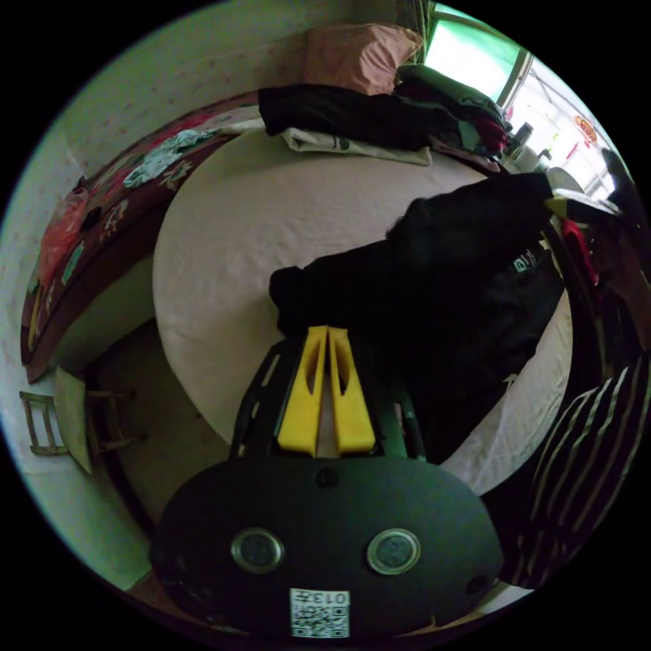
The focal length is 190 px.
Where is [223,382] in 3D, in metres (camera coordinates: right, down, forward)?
(-0.124, 0.062, 0.201)

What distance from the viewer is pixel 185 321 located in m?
0.21

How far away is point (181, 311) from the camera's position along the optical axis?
216 mm

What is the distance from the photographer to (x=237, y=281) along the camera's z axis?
233mm

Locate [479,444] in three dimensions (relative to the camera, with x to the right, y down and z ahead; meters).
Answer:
(0.226, 0.169, 0.198)

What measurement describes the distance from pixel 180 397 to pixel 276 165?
1316mm

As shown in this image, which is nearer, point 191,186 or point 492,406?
point 492,406

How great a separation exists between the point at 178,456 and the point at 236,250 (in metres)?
1.42

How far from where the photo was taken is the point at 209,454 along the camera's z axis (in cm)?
89.5

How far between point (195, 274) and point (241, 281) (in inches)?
3.12

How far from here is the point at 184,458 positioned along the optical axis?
860 mm

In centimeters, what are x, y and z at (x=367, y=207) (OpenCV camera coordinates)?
(6.7, -21.2, 28.5)

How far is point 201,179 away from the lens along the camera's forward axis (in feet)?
0.95

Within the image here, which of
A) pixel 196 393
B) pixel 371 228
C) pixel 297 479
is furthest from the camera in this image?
pixel 371 228

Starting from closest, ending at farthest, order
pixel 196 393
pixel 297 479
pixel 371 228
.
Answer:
pixel 297 479
pixel 196 393
pixel 371 228

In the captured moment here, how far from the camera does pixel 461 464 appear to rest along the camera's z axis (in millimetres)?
193

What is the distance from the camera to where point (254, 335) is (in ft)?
0.71

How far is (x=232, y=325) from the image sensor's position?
0.715 ft

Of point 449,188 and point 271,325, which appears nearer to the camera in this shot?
point 271,325

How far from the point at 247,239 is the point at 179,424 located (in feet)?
4.27

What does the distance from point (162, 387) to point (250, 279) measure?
1.32m

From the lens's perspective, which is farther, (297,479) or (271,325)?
(271,325)

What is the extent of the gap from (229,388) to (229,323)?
7.9 cm
